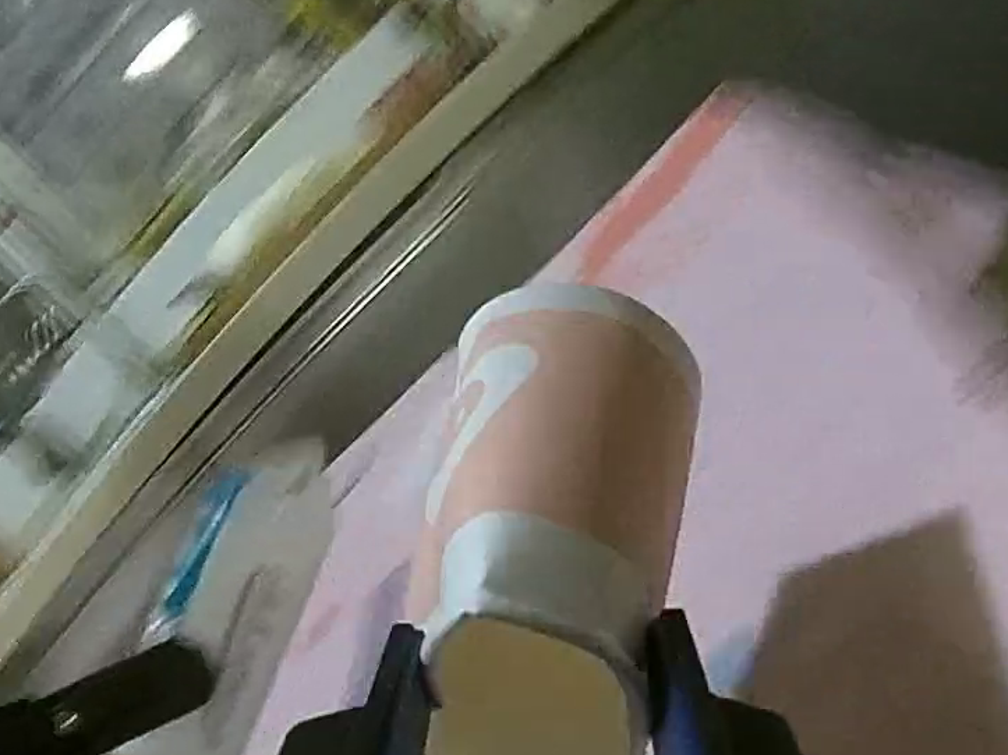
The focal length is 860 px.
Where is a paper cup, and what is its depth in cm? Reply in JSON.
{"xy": [558, 485], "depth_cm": 12.8}
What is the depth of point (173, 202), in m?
1.231
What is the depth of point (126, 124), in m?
1.321
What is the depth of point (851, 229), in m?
0.282
